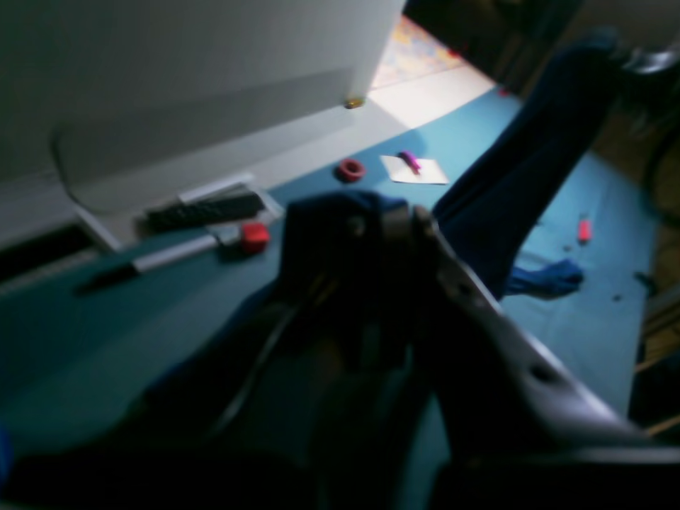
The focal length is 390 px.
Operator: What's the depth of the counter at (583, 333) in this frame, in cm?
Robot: I'd say 63.5 cm.
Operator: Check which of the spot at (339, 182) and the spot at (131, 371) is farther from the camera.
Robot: That's the spot at (339, 182).
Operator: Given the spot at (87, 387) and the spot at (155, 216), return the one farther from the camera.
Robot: The spot at (155, 216) is the more distant one.
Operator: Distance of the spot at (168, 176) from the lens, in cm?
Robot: That's 57.7 cm.
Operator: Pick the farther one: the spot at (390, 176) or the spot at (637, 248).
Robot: The spot at (637, 248) sits farther back.
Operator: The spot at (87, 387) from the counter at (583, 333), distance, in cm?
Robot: Estimated: 71.0 cm.
